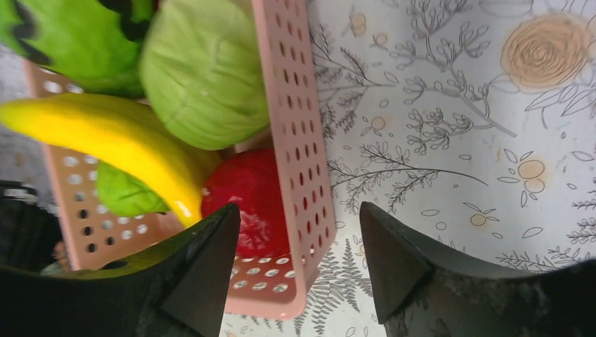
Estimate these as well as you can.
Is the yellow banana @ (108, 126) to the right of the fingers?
No.
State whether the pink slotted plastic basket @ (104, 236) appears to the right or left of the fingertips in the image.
Left.
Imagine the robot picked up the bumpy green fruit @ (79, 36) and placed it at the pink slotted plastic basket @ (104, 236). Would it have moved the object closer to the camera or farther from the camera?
Farther.
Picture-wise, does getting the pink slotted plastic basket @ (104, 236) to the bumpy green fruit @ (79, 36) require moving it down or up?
Up.
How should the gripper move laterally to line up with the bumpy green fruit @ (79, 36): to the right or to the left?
Left.
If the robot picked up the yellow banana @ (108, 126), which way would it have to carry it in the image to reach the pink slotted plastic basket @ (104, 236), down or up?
Down.
